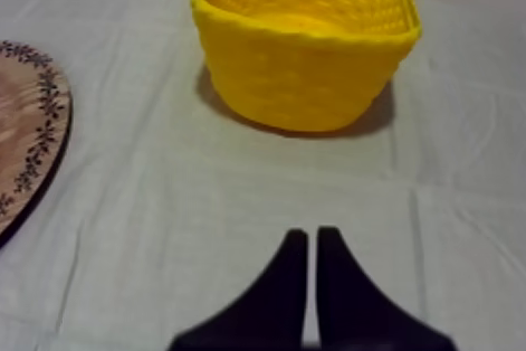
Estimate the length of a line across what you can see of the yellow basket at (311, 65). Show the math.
True size ≈ 16.0 cm
Edge pixels: (201, 41), (415, 41)
Size in pixels = 415 − 201 = 214 px
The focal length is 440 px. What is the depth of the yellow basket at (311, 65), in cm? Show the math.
Depth = focal length × true size / size in pixels = 440 × 16.0 / 214 = 32.9 cm
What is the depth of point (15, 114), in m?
0.312
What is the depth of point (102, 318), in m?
0.231
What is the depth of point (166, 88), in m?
0.374
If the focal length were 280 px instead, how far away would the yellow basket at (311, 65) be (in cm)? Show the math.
Depth = focal length × true size / size in pixels = 280 × 16.0 / 214 = 20.9 cm
